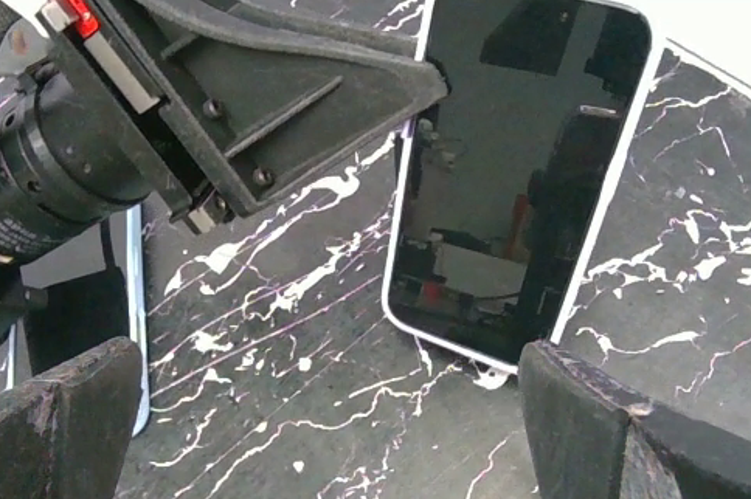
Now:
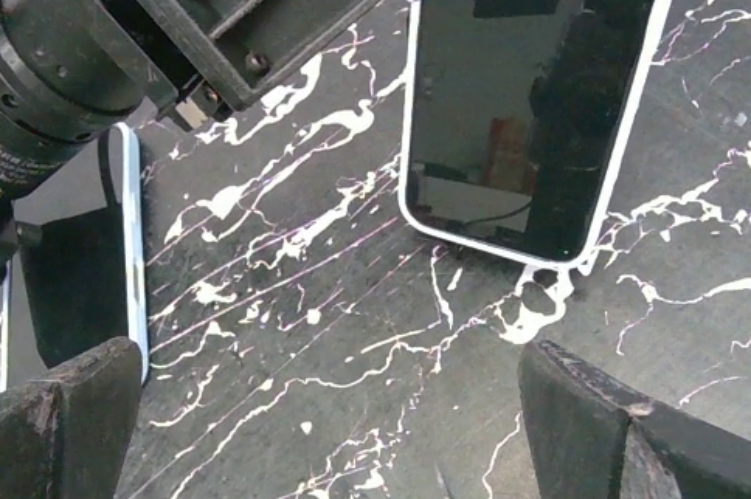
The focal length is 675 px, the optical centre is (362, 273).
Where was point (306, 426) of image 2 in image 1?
[298, 465]
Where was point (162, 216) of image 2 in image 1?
[162, 270]
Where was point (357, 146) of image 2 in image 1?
[344, 209]
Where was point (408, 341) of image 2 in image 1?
[392, 387]
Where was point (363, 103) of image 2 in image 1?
[349, 170]
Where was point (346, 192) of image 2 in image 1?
[334, 251]
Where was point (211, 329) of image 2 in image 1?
[209, 375]
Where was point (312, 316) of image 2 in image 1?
[304, 364]
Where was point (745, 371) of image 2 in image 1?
[688, 412]
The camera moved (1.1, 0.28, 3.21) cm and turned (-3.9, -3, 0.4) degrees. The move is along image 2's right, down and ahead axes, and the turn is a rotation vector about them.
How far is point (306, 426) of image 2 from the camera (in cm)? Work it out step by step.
Same point in image 1: (298, 465)
Lens distortion: small
Without the rotation = (298, 465) rotated by (3.9, 3, -0.4) degrees = (335, 416)
Disparity in x = 335 - 306 = 29 px
Pixels from centre = 335 - 362 = -27 px
Depth = (focal length * move right - pixels from centre * move ahead) / disparity = (675 * 1.1 - (-27) * 3.21) / 29 = (742.5 - (-86.67)) / 29 = 829.17 / 29 = 28.6 cm
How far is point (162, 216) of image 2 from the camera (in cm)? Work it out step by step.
Same point in image 1: (162, 270)
Lens distortion: small
Without the rotation = (162, 270) rotated by (3.9, 3, -0.4) degrees = (199, 226)
Disparity in x = 199 - 162 = 37 px
Pixels from centre = 199 - 362 = -163 px
Depth = (focal length * move right - pixels from centre * move ahead) / disparity = (675 * 1.1 - (-163) * 3.21) / 37 = (742.5 - (-523.23)) / 37 = 1265.73 / 37 = 34.2 cm
